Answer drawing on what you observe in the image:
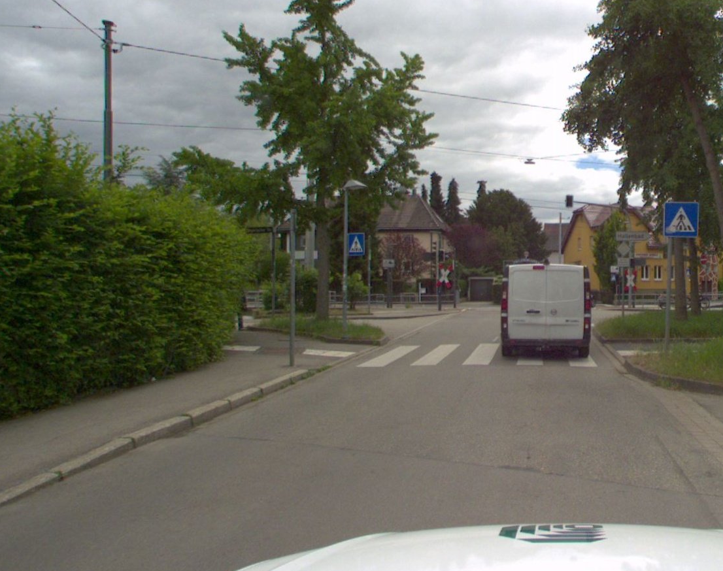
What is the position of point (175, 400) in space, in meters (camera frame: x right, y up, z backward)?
(-2.16, -1.44, -9.04)

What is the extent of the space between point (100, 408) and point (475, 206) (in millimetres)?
72988

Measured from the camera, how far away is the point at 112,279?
9.66 metres

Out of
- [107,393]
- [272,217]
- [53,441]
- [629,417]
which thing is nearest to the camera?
[629,417]

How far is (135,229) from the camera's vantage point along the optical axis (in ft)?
31.6

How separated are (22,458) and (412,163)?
54.5ft

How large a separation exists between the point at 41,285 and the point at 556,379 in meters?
6.65

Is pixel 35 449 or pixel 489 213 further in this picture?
pixel 489 213

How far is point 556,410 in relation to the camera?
721 cm

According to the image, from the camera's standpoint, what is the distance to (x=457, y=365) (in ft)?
38.2

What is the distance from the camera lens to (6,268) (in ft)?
26.1

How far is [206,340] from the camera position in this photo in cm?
1201

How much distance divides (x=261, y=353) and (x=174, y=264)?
367 cm

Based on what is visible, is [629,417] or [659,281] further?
[659,281]

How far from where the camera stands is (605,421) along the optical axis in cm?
656

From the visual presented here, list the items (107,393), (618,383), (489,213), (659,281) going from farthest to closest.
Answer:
(489,213) > (659,281) > (107,393) > (618,383)

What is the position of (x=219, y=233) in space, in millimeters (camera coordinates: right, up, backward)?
(-2334, 934, -12769)

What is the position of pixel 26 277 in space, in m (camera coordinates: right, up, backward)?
(-3.45, 0.09, -8.32)

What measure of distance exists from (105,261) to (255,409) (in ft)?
8.49

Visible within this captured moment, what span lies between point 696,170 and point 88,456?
62.7 ft

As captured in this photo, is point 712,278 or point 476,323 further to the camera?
point 712,278

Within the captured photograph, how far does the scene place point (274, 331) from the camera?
2022 centimetres

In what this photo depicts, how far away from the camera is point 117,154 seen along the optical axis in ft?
37.7
